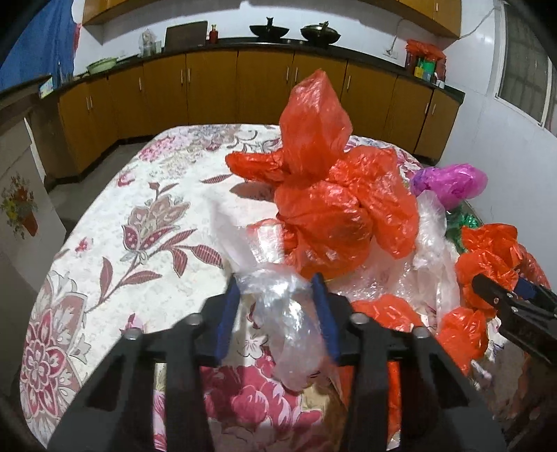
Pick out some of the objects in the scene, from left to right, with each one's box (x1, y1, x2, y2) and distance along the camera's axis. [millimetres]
- wooden cabinet: [109, 66, 153, 139], 1321 mm
- wooden cabinet: [143, 54, 188, 134], 1165 mm
- wooden cabinet: [186, 50, 237, 124], 1179 mm
- wooden cabinet: [237, 50, 293, 124], 1223 mm
- red plastic bag: [275, 178, 372, 279], 133 mm
- red plastic bag: [280, 70, 353, 180], 134 mm
- wooden cabinet: [291, 53, 347, 99], 1151 mm
- red plastic bag: [338, 294, 423, 440], 107 mm
- wooden cabinet: [341, 63, 397, 139], 1259 mm
- wooden cabinet: [381, 76, 432, 153], 1299 mm
- wooden cabinet: [415, 90, 460, 163], 1286 mm

